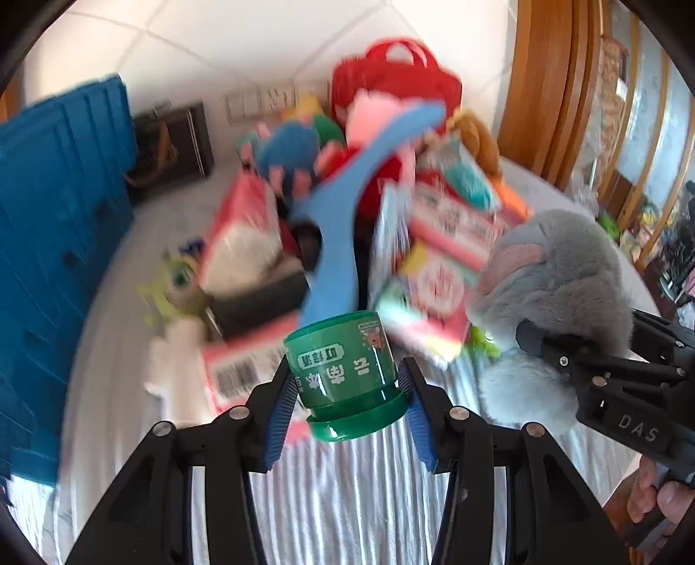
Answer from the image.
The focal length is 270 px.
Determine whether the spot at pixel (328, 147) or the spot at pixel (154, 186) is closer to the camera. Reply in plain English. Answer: Closer: the spot at pixel (328, 147)
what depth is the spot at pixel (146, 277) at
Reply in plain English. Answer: Somewhere near 28.9 centimeters.
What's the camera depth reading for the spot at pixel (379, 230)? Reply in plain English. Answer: Looks like 19.7 centimeters.
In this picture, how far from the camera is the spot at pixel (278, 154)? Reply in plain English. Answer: Maybe 29.7 centimeters.
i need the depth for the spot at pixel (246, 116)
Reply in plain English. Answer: Estimated at 50.9 centimeters.
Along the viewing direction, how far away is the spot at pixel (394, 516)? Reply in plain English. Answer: 13.3 centimeters.
